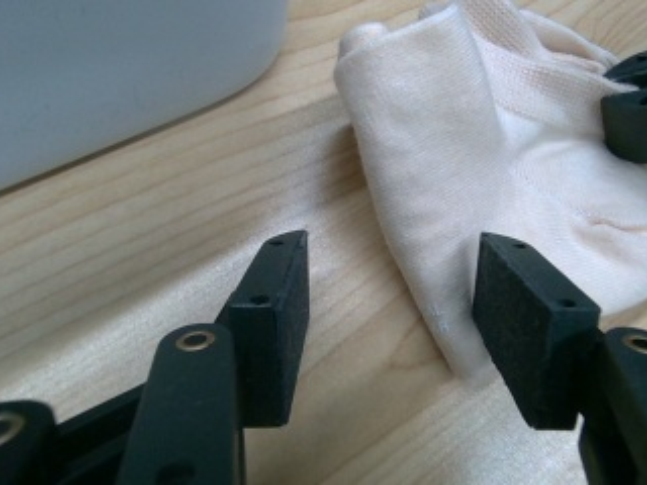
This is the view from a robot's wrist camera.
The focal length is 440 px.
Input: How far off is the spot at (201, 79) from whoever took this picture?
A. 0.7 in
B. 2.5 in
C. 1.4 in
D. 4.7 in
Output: D
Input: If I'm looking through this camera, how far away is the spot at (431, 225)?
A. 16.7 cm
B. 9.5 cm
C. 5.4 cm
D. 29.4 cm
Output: B
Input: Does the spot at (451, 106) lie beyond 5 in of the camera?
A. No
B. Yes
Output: A
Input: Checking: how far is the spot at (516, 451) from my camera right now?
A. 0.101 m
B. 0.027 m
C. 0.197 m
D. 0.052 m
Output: A
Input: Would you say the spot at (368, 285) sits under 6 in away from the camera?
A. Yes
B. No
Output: A
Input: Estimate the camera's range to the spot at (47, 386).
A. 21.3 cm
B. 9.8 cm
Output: B
